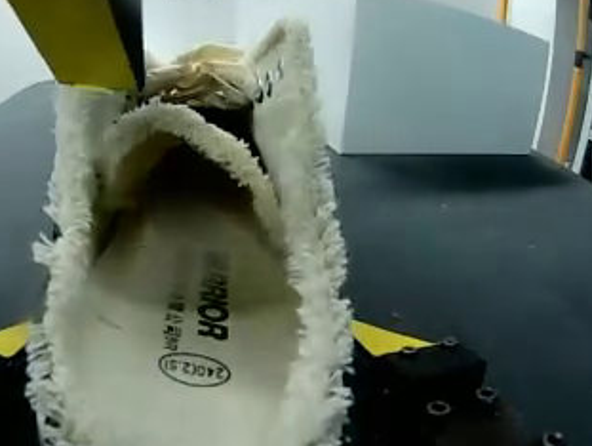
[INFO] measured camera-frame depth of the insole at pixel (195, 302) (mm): 116
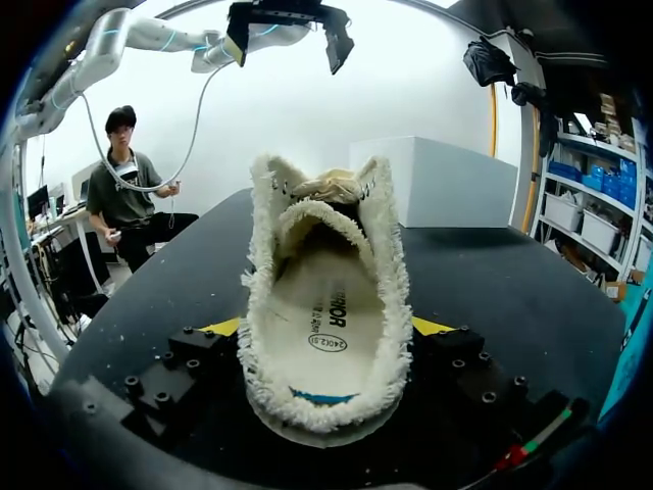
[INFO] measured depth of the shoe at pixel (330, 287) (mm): 131
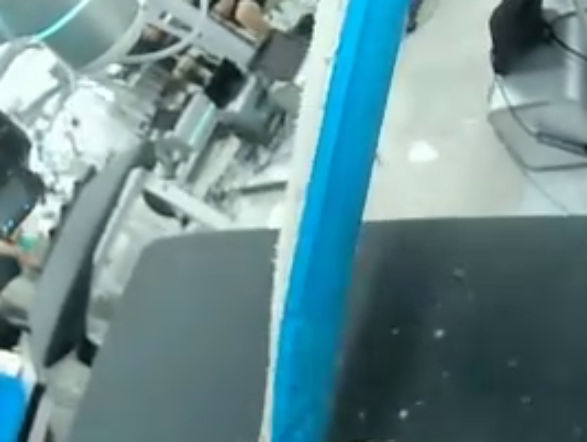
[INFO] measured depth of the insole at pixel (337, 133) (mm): 69
